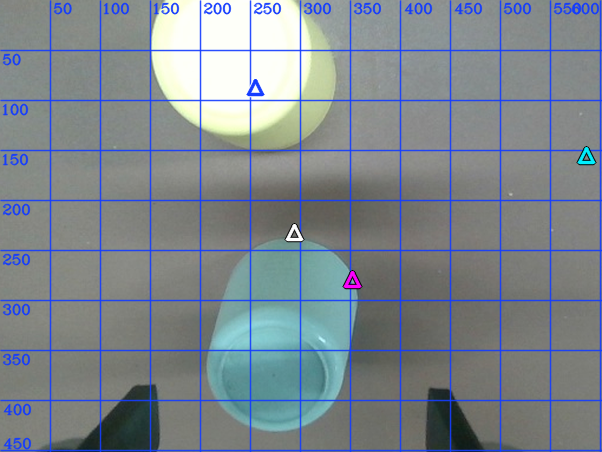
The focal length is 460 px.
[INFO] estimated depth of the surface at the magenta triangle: 256 millimetres
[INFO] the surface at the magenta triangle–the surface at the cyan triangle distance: 144 millimetres
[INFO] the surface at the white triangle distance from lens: 259 millimetres
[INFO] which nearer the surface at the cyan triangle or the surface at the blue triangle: The surface at the blue triangle
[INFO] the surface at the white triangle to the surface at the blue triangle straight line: 111 millimetres
